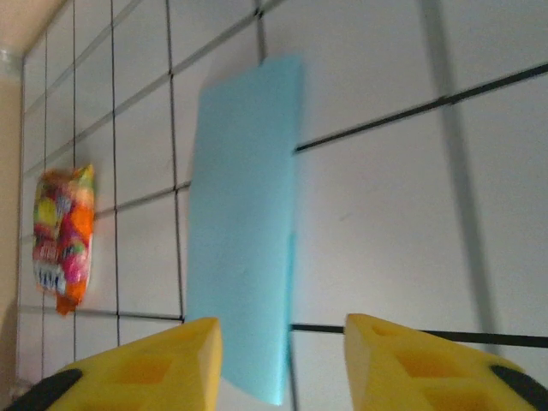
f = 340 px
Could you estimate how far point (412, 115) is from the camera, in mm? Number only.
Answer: 155
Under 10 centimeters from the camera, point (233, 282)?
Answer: No.
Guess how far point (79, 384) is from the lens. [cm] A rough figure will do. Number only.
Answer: 6
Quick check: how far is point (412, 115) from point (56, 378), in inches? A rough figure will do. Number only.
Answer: 6
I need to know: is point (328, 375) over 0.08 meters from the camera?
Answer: Yes.
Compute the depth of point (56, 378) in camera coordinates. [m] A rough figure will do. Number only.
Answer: 0.06
